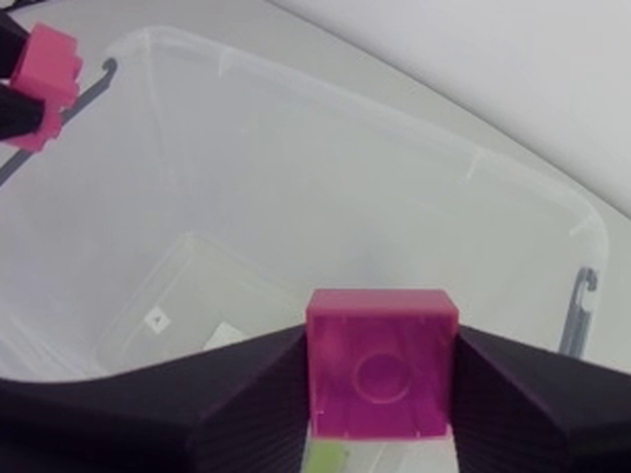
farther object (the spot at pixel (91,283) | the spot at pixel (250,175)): The spot at pixel (91,283)
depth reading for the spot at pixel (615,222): 0.402 metres
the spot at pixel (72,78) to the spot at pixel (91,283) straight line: 0.256 metres
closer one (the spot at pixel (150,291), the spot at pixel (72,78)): The spot at pixel (72,78)
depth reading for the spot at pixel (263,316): 0.343 metres
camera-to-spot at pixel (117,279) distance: 0.356 metres
